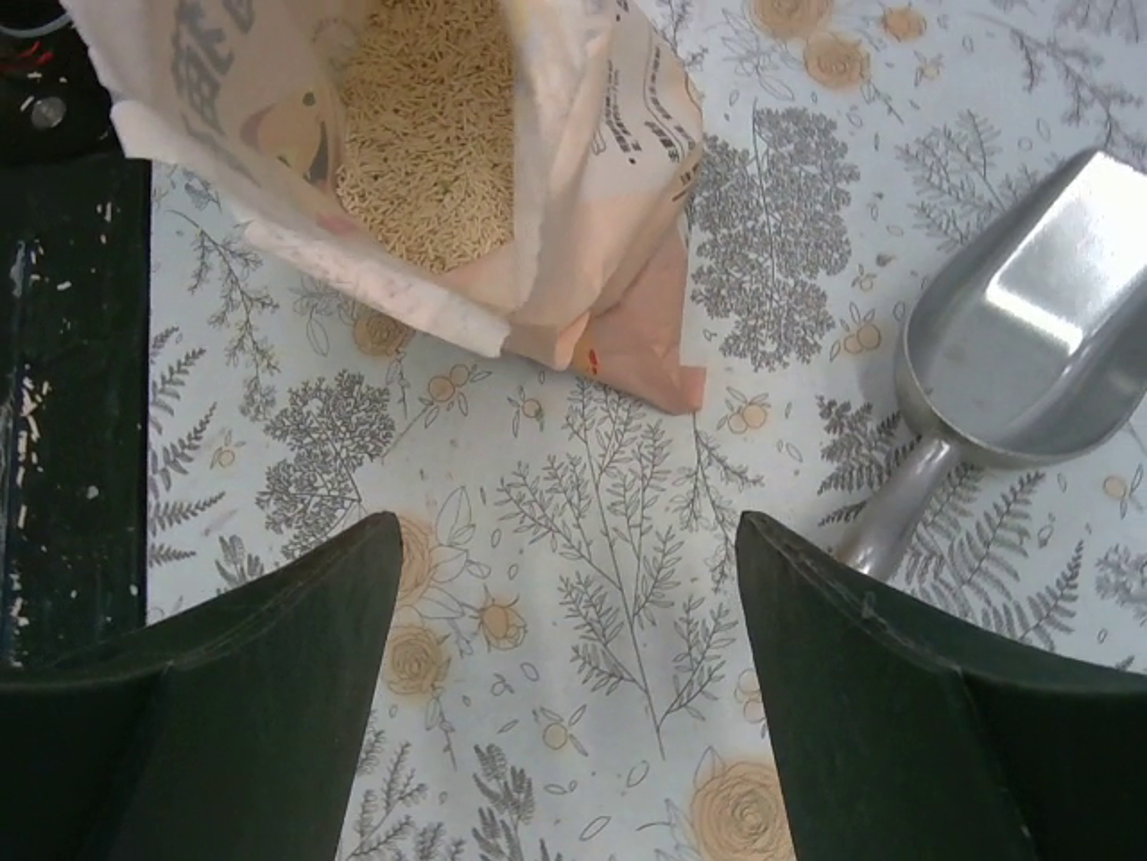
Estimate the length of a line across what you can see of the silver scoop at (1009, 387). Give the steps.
Actual size ≈ 8.0 cm
Endpoints: (927, 291), (1070, 458)
Size in pixels = sqrt((1070 - 927)^2 + (458 - 291)^2) = 220 px
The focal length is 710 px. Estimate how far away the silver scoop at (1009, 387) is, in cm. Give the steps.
Depth = focal length * actual size / size in pixels = 710 * 8.0 / 220 = 25.8 cm
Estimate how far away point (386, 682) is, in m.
0.281
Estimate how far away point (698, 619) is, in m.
0.274
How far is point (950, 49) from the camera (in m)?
0.329
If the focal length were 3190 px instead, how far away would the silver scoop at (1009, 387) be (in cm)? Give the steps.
Depth = focal length * actual size / size in pixels = 3190 * 8.0 / 220 = 116.0 cm
